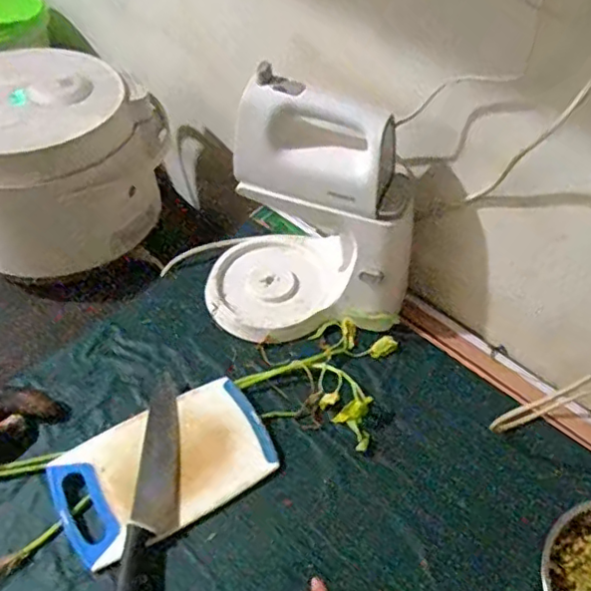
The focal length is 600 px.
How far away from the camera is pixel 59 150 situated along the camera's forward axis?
0.82 m

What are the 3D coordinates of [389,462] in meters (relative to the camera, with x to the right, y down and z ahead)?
(0.114, 0.205, 0.722)

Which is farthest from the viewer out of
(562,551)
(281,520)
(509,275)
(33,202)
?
(33,202)

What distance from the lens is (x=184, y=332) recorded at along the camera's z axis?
2.730ft

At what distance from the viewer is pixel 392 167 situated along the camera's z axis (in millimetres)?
747

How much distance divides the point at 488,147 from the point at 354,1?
249 mm

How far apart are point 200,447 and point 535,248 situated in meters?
0.47

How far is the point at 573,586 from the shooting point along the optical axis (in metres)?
0.60

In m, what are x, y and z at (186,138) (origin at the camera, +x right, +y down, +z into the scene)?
(-0.196, -0.284, 1.127)

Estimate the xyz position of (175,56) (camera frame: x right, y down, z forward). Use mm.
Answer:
(-206, -413, 1088)

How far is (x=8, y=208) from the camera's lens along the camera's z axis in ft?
2.75

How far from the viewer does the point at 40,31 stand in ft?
3.53

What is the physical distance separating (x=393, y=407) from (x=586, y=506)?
0.819 ft

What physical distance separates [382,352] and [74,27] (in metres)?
0.79

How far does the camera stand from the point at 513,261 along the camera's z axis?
29.71 inches

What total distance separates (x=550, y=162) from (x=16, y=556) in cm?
71.6

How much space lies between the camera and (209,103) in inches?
44.42

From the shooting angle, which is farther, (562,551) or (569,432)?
(569,432)

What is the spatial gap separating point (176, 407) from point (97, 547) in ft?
0.57

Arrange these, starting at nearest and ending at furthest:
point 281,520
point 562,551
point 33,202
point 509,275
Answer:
1. point 562,551
2. point 281,520
3. point 509,275
4. point 33,202

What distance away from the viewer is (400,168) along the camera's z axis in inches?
30.18

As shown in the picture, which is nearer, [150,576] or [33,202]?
[150,576]
